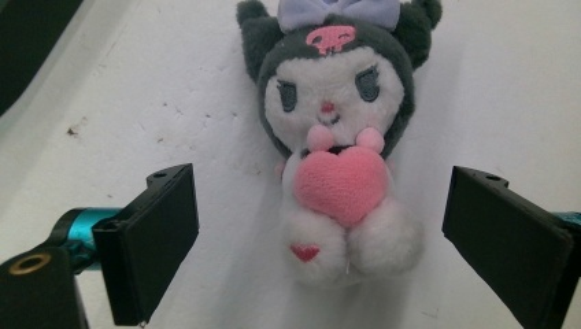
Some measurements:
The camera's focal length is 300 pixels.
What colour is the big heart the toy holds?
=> The big heart is pink.
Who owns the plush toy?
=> Can't tell from the photo.
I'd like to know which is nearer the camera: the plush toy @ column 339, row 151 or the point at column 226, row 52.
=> the plush toy @ column 339, row 151
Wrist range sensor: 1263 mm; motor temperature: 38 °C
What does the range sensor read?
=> 1263 mm
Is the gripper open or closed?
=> The gripper is open.
